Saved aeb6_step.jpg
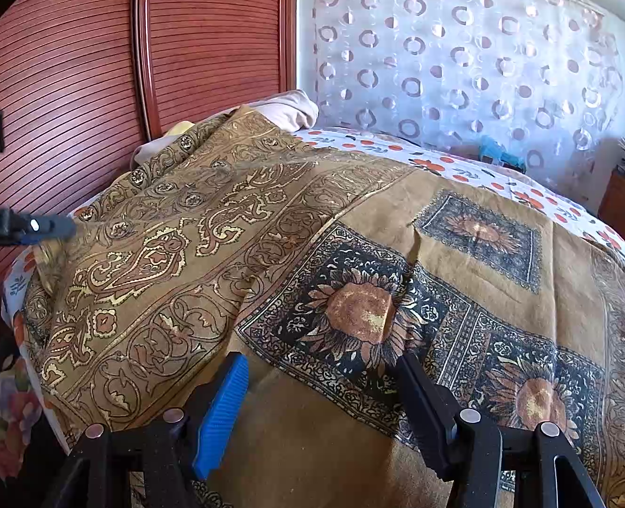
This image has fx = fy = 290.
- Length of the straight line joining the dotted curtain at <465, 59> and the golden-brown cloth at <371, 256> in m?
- Approx. 1.944 m.
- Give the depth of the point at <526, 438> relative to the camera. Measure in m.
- Approx. 0.053 m.
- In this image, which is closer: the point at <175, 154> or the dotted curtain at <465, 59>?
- The point at <175, 154>.
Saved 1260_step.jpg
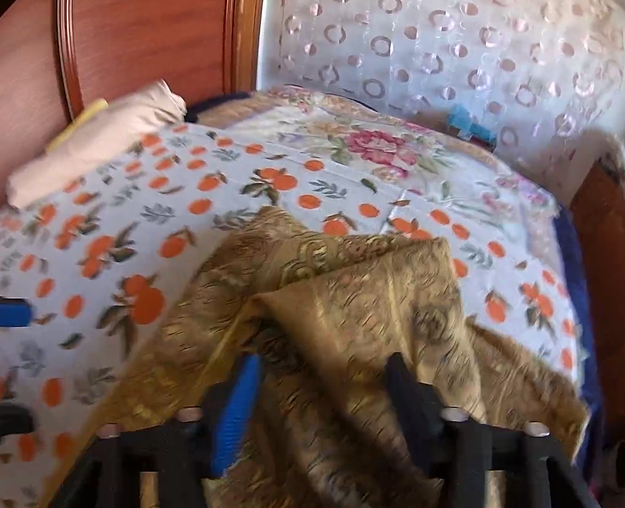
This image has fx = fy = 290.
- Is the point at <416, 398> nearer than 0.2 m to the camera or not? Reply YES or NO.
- YES.
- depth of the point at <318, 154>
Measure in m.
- Approx. 0.816 m.
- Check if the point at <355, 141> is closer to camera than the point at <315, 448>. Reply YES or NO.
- NO.
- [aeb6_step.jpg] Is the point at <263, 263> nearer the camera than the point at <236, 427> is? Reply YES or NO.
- NO.
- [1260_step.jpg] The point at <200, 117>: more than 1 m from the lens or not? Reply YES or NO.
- NO.
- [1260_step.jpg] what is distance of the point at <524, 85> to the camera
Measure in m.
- Approx. 1.123 m.
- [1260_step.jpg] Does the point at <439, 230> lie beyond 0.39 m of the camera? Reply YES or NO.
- NO.
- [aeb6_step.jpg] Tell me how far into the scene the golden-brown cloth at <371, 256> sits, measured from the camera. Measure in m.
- Approx. 0.159 m.
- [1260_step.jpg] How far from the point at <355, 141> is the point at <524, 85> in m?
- Approx. 1.244 m.
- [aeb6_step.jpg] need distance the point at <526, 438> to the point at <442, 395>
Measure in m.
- Approx. 0.032 m.
